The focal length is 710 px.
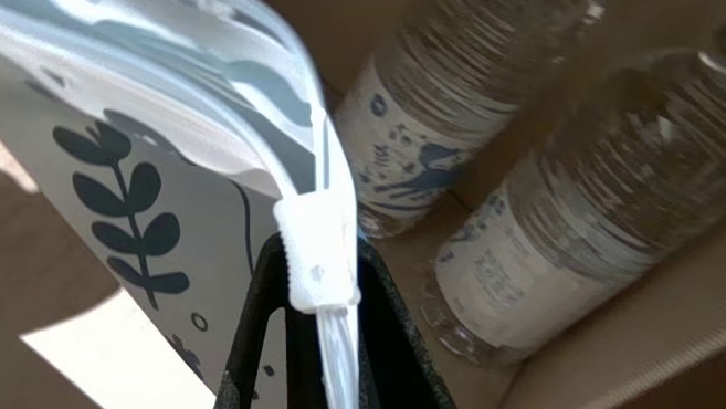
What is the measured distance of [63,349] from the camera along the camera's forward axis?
26.2cm

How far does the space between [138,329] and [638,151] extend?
203mm

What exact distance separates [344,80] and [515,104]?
0.142 m

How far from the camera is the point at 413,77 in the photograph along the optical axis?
31.7cm

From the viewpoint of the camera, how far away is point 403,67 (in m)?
0.319

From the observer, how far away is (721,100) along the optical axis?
26.9cm

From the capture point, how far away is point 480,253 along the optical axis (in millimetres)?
330

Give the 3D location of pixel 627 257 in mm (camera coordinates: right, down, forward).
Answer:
(102, 21, 300)

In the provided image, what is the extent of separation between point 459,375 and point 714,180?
142mm

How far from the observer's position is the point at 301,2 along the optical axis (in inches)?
17.12

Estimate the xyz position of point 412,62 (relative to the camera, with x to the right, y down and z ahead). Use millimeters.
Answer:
(19, -60, 316)

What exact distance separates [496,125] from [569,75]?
59 mm

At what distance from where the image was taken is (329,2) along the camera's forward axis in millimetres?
424

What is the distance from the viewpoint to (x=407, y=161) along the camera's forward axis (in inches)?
13.29

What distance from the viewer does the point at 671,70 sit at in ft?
0.911

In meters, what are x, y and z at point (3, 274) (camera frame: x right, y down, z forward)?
(-0.144, 0.027, 0.268)

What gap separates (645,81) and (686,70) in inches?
0.52

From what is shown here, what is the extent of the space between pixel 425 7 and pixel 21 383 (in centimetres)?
21.8
